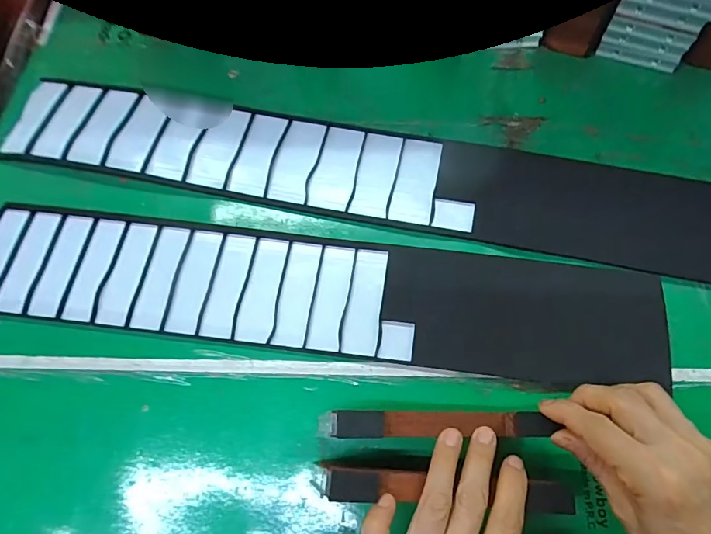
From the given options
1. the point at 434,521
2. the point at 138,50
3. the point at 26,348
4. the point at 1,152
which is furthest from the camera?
the point at 138,50

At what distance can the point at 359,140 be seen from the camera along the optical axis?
0.415 meters

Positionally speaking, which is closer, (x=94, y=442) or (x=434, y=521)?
(x=434, y=521)

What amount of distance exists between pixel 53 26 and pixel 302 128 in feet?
1.049

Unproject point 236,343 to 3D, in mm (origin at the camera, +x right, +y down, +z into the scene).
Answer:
(-91, 60, 355)

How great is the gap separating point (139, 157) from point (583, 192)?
1.324 ft

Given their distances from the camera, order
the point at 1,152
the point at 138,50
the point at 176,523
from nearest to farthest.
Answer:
1. the point at 176,523
2. the point at 1,152
3. the point at 138,50

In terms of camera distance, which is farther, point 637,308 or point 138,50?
point 138,50

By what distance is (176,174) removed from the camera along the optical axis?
40.9 centimetres

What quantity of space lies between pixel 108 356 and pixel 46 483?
92 millimetres

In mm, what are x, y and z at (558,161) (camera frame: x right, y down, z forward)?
(190, -99, 395)

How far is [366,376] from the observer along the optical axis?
33.8 cm

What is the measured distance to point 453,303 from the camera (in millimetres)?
347

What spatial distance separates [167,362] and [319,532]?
168 millimetres

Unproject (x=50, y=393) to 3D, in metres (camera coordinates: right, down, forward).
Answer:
(-0.226, 0.095, 0.352)

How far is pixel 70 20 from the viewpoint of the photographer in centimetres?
51.8

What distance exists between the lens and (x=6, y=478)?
0.336 meters

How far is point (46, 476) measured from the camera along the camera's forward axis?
333 mm

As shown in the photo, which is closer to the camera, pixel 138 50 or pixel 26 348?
pixel 26 348

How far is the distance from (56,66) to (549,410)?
0.564 meters

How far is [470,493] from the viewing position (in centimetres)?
24.2

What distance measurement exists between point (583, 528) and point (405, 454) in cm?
13.1

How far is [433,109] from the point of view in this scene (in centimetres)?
42.9
